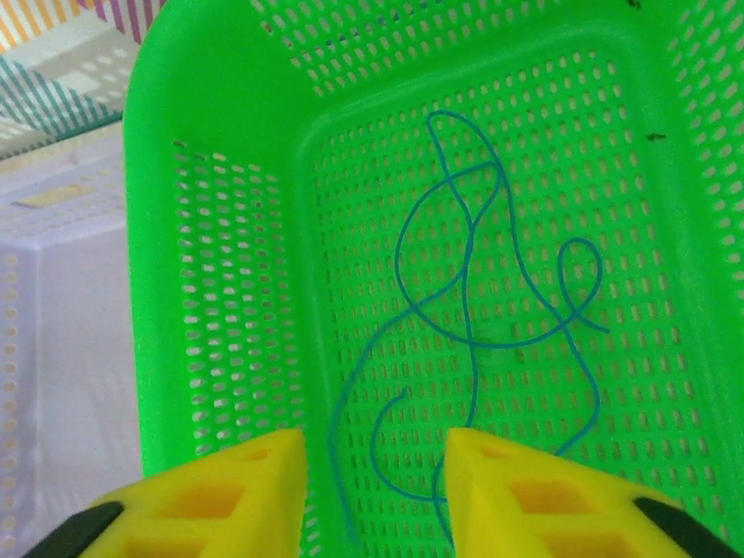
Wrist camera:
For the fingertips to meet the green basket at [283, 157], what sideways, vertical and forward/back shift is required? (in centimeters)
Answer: 5.3 to the left; 1.8 up; 21.0 forward
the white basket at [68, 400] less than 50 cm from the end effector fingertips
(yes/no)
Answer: Yes
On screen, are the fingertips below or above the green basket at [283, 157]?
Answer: Below
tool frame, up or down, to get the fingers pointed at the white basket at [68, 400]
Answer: down
